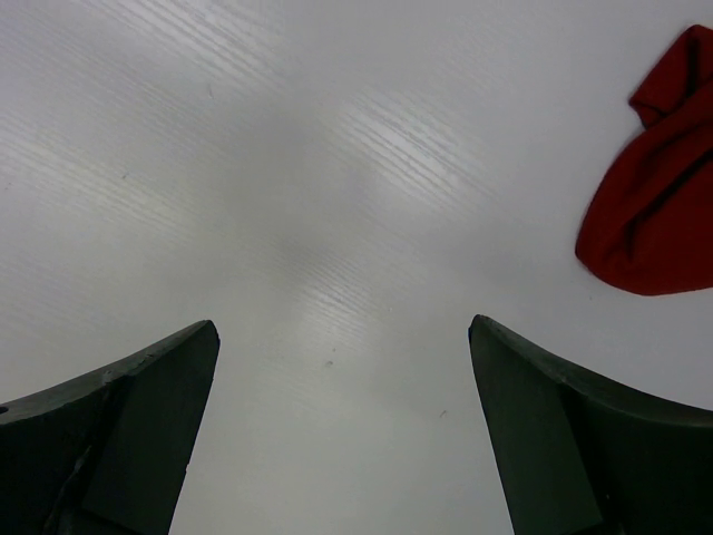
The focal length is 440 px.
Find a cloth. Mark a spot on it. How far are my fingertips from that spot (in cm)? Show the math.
Where the fingertips would meet: at (343, 327), depth ≈ 14.9 cm
Cloth: at (644, 240), depth ≈ 25.7 cm
Forward = object depth - fingertip depth = 25.7 - 14.9 = 10.8 cm
Right of the fingertips ≈ 17.3 cm
Down from the fingertips ≈ -3.7 cm
Total distance = √(forward² + right² + down²) = √(10.8² + 17.3² + (-3.7)²) = 20.7 cm
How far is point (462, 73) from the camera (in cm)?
24.2
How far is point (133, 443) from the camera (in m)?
0.094
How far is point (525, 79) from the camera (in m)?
0.246
